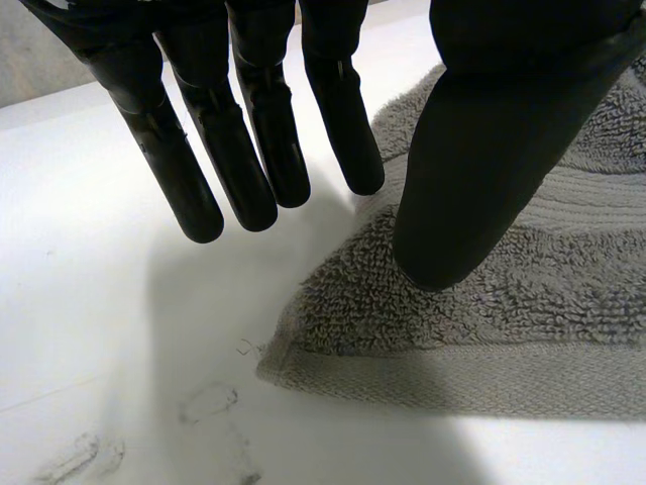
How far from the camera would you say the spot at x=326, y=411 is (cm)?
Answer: 10.7cm
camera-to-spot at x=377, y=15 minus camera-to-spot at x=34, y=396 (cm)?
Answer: 40.4cm
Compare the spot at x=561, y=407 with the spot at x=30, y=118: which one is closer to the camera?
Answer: The spot at x=561, y=407
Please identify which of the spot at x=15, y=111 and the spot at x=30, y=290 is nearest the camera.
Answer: The spot at x=30, y=290
